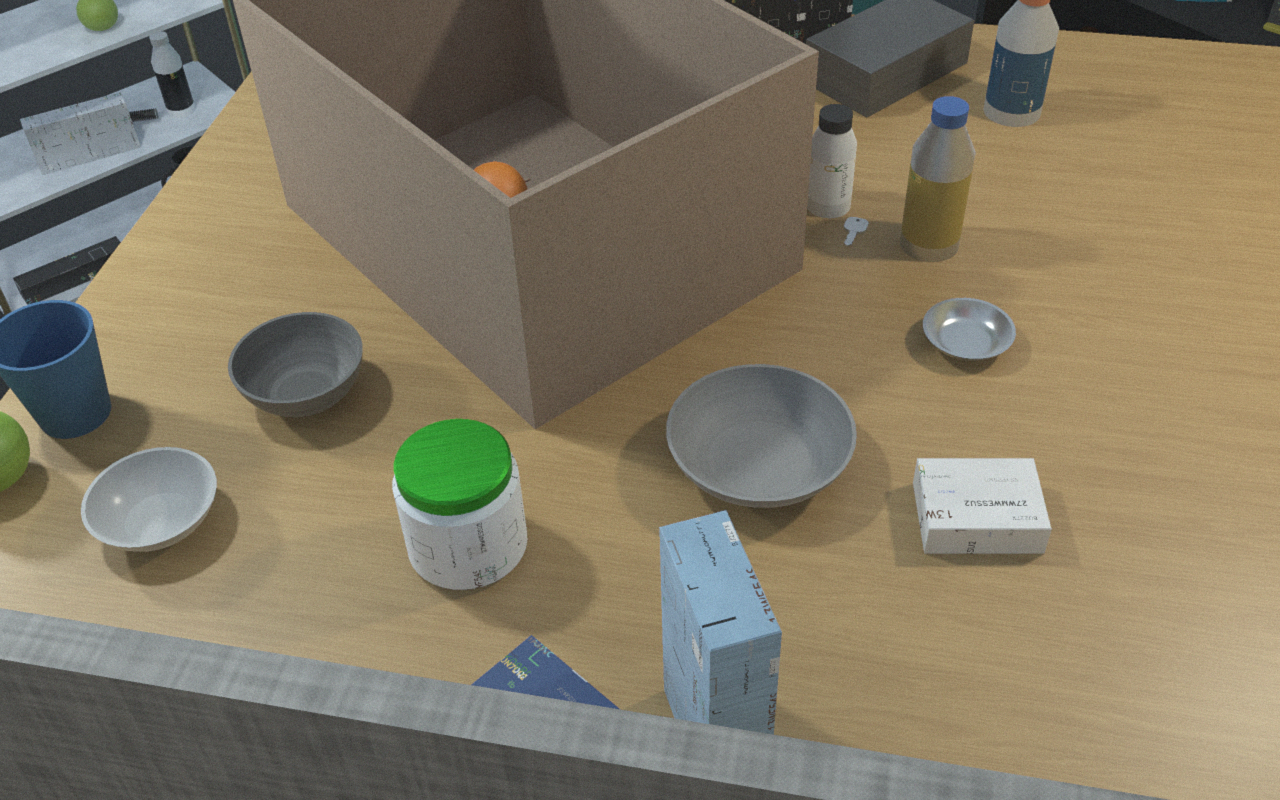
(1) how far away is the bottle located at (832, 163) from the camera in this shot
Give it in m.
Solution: 1.210 meters
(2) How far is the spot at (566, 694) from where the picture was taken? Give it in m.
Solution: 0.815 meters
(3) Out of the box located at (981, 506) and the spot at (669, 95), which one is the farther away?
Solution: the spot at (669, 95)
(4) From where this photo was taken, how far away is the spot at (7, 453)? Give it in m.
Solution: 1.008 meters
